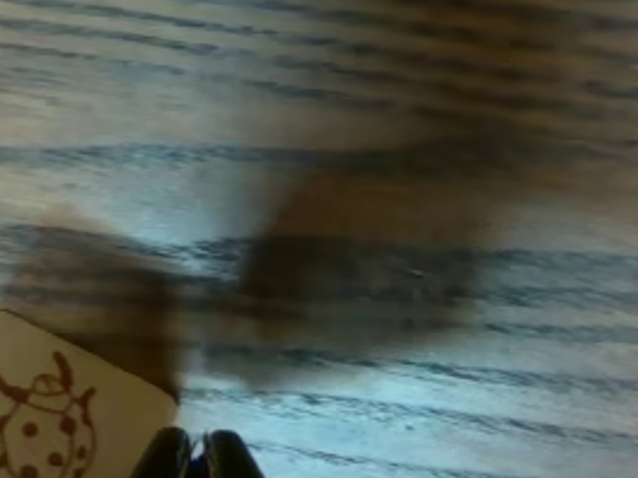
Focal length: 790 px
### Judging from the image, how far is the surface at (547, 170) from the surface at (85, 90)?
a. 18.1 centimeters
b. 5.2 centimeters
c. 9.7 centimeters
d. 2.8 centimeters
b

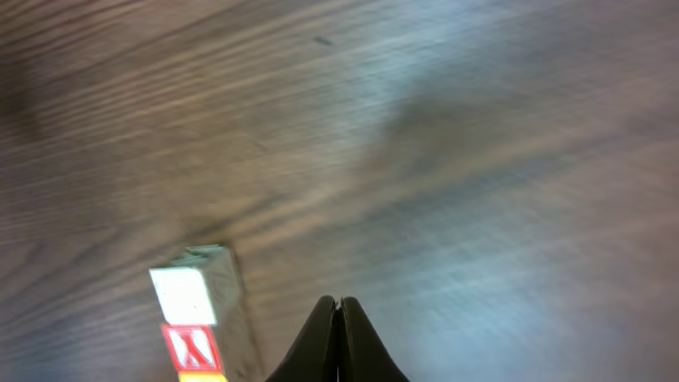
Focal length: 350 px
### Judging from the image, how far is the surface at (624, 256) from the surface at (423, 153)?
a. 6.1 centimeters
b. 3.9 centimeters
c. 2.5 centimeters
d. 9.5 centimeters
d

